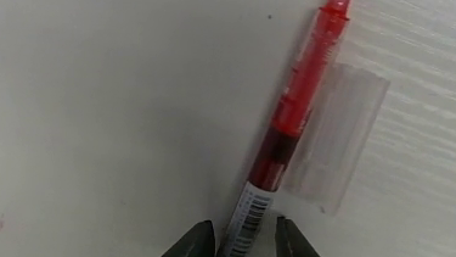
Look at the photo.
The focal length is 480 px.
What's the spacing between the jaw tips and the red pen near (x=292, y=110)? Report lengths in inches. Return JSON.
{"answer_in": 1.6}
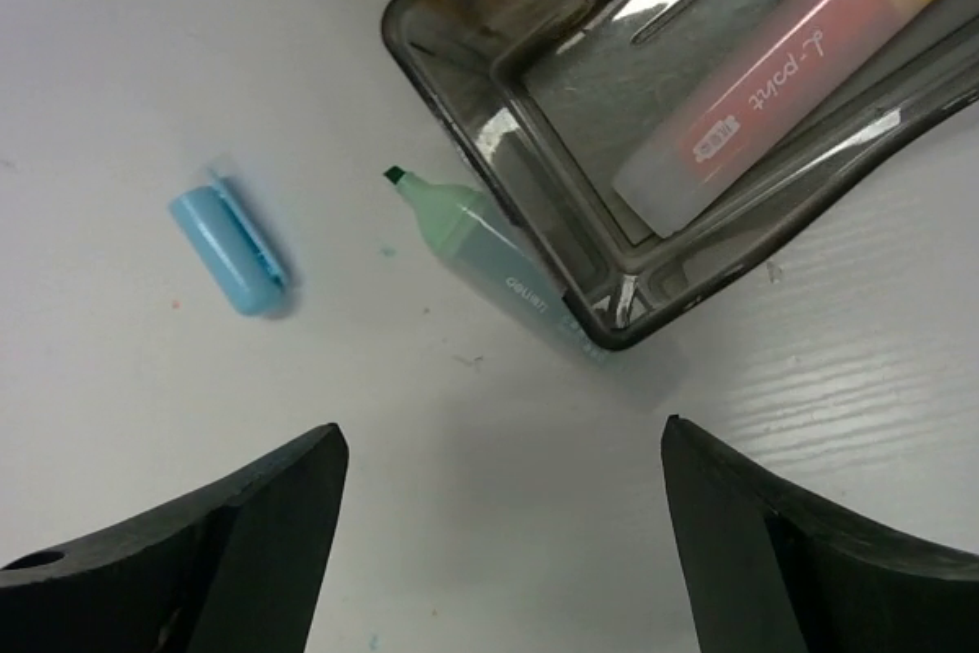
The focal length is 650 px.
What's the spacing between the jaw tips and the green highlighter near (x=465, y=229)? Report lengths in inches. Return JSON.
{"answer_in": 2.8}
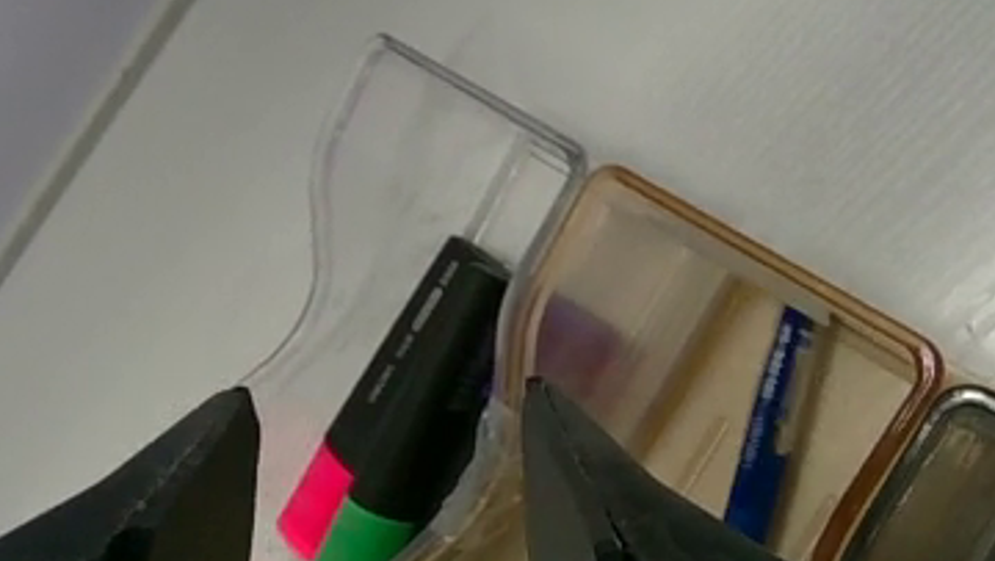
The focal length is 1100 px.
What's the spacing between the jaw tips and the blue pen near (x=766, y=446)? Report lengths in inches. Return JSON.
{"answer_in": 5.1}
